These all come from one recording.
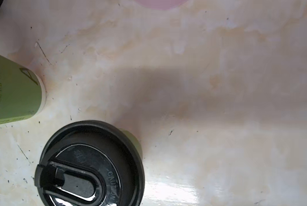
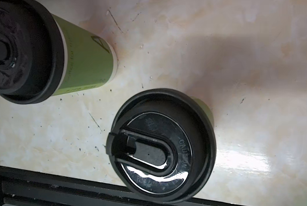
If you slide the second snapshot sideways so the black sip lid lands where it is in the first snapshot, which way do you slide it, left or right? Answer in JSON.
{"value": "left"}
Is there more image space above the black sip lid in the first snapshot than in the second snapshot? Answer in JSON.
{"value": "yes"}
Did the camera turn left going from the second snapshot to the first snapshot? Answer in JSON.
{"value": "no"}
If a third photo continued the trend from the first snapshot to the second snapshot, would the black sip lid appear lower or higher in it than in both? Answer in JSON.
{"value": "higher"}
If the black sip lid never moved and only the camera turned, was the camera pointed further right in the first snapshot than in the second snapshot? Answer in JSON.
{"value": "yes"}
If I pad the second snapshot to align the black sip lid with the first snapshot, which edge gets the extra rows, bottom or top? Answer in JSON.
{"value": "top"}
